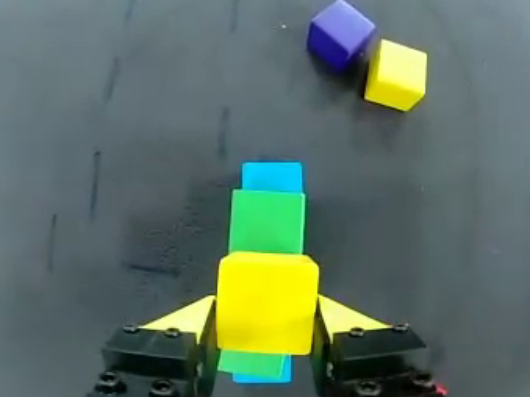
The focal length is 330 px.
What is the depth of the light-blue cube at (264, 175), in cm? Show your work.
Physical size ≈ 3.0 cm
Opposite edges: (243, 174), (302, 177)
Apparent size = √((302 - 243)² + (177 - 174)²) = 59 px
Distance = focal length × physical size / apparent size = 330 × 3.0 / 59 = 16.8 cm
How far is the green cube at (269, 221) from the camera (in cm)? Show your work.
Physical size ≈ 3.0 cm
Opposite edges: (230, 220), (303, 223)
Apparent size = √((303 - 230)² + (223 - 220)²) = 73 px
Distance = focal length × physical size / apparent size = 330 × 3.0 / 73 = 13.6 cm
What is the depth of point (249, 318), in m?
0.096
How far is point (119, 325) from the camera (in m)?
0.181
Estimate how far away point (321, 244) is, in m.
0.189
